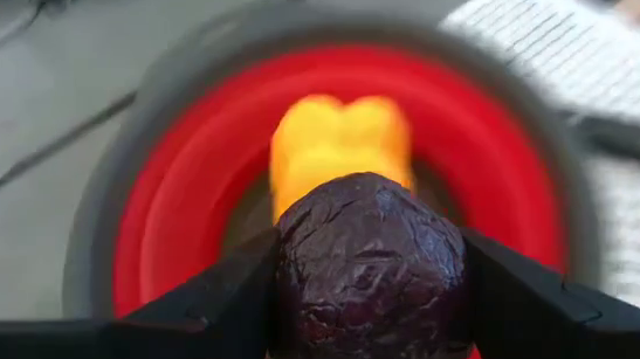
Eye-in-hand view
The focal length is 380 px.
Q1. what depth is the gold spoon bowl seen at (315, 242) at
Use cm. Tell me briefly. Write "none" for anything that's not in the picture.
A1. none

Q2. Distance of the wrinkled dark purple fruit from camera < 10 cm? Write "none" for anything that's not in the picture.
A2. Yes

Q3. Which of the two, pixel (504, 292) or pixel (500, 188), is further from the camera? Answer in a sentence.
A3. Between pixel (504, 292) and pixel (500, 188), the one lying at greater depth is pixel (500, 188).

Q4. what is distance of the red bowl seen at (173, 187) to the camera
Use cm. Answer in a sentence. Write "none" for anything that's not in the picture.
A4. The camera depth at the red bowl seen at (173, 187) is 18.7 cm.

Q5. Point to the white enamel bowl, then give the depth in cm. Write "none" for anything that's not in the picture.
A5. none

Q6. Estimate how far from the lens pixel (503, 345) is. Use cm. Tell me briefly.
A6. The distance between the lens and pixel (503, 345) is 7.6 cm.

